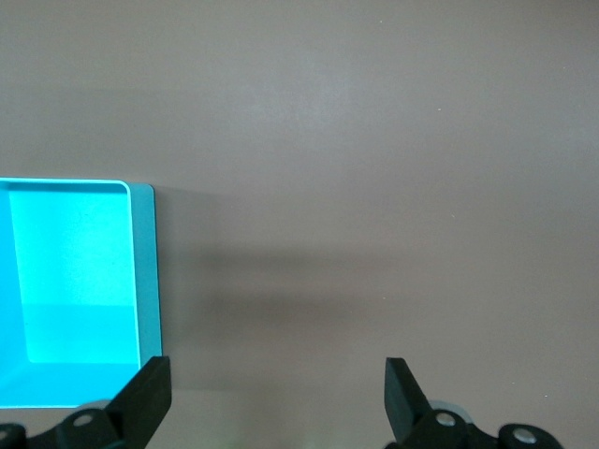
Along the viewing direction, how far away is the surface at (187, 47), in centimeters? 51.9 cm
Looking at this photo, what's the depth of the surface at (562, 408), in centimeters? 63.6 cm
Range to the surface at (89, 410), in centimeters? 11.1 cm
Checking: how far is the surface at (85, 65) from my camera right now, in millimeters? 521 mm
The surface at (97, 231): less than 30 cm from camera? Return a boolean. false
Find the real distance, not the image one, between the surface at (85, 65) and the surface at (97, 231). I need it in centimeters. 24.6 cm
